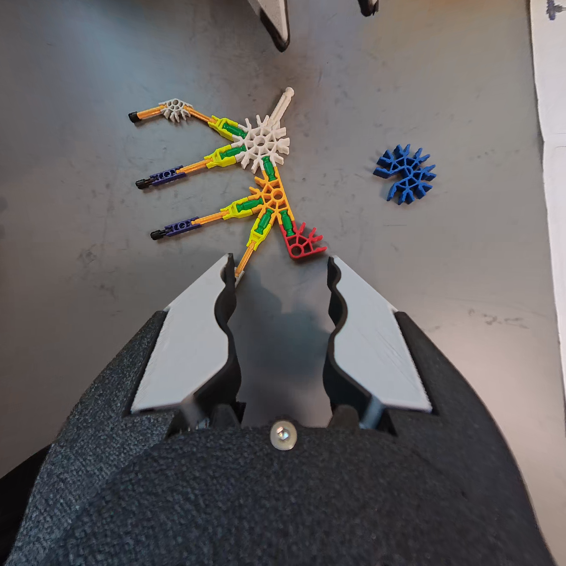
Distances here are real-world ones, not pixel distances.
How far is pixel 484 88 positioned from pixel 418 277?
0.138 m

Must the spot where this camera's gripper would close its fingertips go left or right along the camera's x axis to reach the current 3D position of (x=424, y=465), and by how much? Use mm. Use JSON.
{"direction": "right", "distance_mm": 28}

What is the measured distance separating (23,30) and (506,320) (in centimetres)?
38.4

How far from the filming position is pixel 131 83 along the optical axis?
0.166m

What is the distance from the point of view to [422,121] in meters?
0.160

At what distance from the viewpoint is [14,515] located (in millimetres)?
125

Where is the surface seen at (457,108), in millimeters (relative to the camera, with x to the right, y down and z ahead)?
(118, -118, 161)

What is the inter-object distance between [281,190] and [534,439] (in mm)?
217

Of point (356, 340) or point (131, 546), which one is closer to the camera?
point (131, 546)

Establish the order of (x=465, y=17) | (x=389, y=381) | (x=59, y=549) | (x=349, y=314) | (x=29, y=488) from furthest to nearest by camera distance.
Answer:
(x=465, y=17) > (x=29, y=488) > (x=349, y=314) > (x=389, y=381) > (x=59, y=549)

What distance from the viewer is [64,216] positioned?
0.159 m

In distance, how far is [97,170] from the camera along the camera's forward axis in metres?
0.161

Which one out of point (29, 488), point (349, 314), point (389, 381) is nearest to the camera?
point (389, 381)

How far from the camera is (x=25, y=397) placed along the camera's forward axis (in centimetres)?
14.9

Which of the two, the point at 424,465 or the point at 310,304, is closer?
the point at 424,465

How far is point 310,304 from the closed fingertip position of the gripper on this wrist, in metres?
0.033

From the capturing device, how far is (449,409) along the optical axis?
0.199ft

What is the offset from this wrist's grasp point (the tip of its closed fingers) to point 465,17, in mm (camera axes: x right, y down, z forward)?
(127, -171, 13)

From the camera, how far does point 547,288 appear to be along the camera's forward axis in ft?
0.492

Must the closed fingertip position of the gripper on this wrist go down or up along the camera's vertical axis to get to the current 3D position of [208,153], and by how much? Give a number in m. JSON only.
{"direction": "up", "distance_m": 0.074}

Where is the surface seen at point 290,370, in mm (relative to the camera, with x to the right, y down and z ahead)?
(5, 55, 149)

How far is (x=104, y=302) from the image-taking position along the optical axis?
15.4 centimetres

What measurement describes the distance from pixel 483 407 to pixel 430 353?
1.8 cm

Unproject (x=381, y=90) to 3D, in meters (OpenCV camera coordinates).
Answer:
(0.068, -0.131, 0.162)

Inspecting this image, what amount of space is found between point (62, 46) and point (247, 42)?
13.1 cm

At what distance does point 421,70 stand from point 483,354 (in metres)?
0.194
